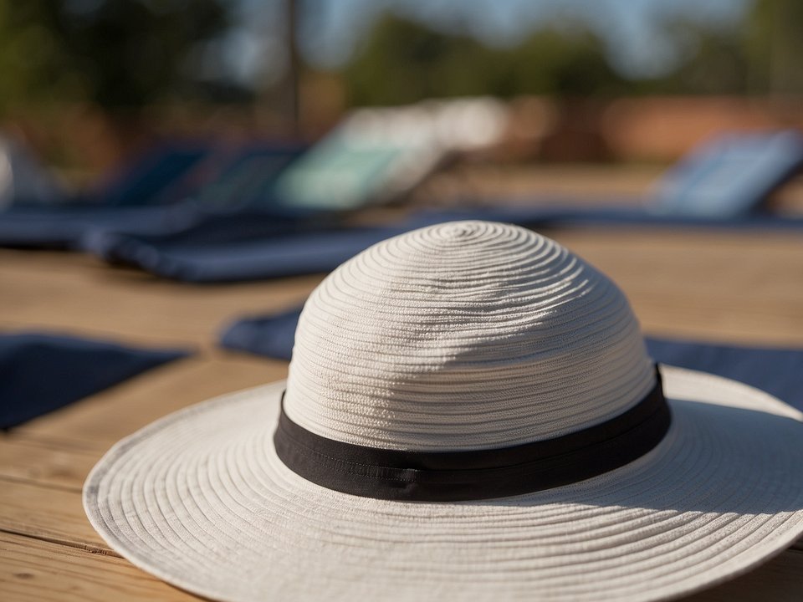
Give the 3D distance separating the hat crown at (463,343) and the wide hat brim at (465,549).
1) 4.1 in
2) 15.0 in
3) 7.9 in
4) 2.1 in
1
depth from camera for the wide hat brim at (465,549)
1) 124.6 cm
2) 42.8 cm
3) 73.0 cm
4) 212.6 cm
3
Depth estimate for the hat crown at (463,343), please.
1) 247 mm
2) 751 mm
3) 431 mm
2
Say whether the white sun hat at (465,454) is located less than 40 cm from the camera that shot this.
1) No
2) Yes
1
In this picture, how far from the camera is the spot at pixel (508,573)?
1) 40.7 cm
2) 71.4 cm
2
